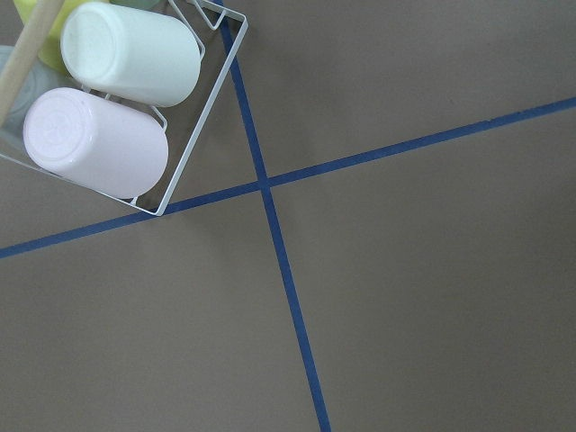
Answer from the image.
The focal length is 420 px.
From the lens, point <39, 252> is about 43 centimeters away.
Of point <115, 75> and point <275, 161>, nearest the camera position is point <115, 75>.
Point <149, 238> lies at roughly 43 centimeters from the camera.
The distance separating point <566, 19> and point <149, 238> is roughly 48 centimeters.
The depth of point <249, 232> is 42 centimeters.
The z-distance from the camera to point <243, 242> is 42 centimeters.
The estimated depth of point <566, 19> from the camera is 42 centimeters.
